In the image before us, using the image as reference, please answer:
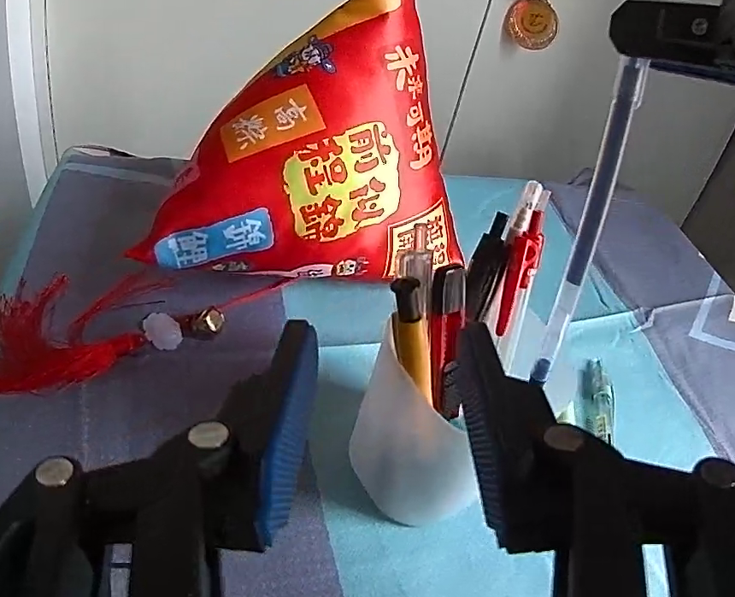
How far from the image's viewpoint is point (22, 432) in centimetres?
21.1

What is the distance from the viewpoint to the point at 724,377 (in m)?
0.335

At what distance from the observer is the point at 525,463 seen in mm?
77

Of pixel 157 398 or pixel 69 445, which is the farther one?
pixel 157 398

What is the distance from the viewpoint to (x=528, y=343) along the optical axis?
212mm

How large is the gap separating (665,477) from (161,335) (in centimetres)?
25.8

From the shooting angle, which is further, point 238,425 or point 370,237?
point 370,237

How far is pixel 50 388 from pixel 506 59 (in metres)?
0.598

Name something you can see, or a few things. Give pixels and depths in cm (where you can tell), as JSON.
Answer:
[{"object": "green-grip pen", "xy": [597, 400], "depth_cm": 30.0}, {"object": "slim clear-barrelled blue gel pen", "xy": [589, 229]}, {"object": "desk", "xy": [691, 263], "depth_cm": 43.2}, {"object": "frosted translucent plastic pen cup", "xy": [405, 459], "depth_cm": 19.7}]

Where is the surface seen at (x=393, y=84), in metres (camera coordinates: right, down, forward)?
(0.013, -0.109, 0.252)

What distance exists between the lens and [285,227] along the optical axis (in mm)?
251

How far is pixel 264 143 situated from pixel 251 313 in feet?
0.349

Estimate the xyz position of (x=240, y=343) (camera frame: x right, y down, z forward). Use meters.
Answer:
(-0.070, 0.026, 0.286)

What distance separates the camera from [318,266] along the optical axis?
28.6 centimetres

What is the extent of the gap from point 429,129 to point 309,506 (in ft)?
0.677

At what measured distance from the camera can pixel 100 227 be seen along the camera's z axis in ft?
1.050

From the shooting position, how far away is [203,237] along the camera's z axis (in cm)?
23.6

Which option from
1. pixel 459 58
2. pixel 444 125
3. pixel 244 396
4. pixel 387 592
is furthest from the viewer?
pixel 444 125
